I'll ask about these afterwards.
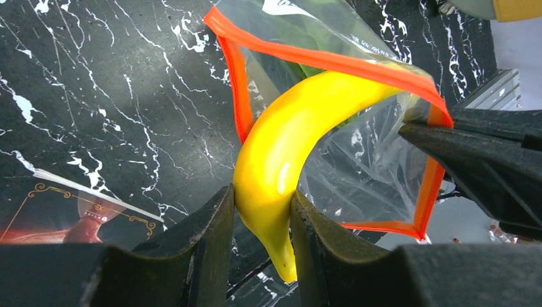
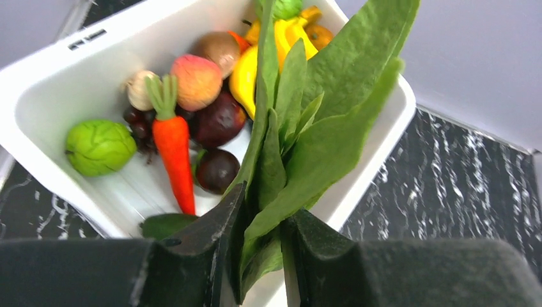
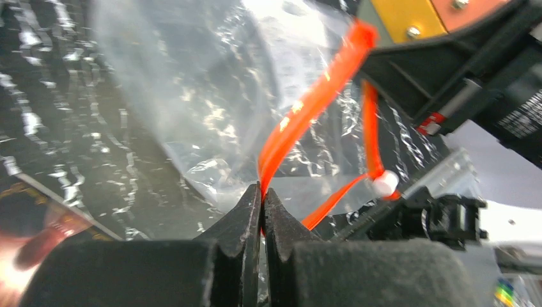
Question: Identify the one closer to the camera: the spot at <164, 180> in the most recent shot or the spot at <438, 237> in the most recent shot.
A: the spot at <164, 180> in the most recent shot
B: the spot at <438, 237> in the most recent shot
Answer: A

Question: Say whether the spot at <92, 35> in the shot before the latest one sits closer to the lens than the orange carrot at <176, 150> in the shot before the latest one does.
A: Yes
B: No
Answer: A

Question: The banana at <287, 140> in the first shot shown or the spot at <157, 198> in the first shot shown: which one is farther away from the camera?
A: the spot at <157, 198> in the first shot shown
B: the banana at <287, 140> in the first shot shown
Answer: A

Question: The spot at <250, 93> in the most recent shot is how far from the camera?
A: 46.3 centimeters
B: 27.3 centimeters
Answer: A

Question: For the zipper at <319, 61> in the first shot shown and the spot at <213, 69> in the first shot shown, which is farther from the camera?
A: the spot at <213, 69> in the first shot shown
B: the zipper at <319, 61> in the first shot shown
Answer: A

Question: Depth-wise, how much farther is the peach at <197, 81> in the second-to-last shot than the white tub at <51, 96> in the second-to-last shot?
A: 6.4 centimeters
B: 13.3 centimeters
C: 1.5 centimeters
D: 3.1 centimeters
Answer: A

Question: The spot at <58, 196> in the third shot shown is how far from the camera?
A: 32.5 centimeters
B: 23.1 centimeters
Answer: A

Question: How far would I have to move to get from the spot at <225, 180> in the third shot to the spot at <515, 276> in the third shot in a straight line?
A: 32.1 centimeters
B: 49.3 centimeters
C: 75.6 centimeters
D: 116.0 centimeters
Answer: C

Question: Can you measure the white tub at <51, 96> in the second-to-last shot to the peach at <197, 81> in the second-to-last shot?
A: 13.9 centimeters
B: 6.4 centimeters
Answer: A

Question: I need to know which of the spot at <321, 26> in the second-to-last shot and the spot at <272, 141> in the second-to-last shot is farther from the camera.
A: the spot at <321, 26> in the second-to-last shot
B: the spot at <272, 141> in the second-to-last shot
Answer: A

